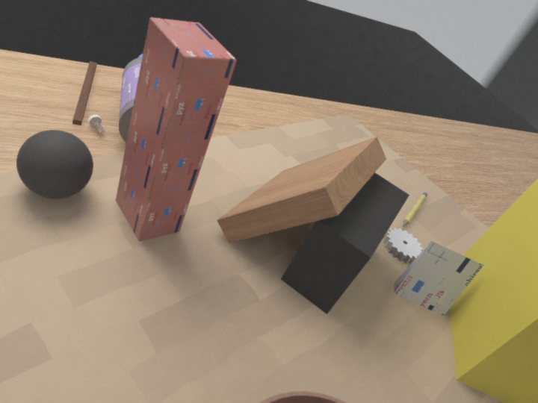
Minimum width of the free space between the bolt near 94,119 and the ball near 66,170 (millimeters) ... 75mm
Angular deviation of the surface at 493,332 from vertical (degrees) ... 0 deg
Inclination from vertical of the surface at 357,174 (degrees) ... 53 deg
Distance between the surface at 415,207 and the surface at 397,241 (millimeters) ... 104mm
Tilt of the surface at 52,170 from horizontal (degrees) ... 61 deg
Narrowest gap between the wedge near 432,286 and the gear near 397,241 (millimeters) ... 41mm
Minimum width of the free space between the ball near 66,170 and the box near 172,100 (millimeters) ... 24mm
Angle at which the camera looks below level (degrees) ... 37 deg
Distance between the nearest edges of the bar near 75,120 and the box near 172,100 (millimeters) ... 125mm
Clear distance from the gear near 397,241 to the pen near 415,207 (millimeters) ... 16mm
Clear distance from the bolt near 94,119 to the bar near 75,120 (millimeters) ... 6mm
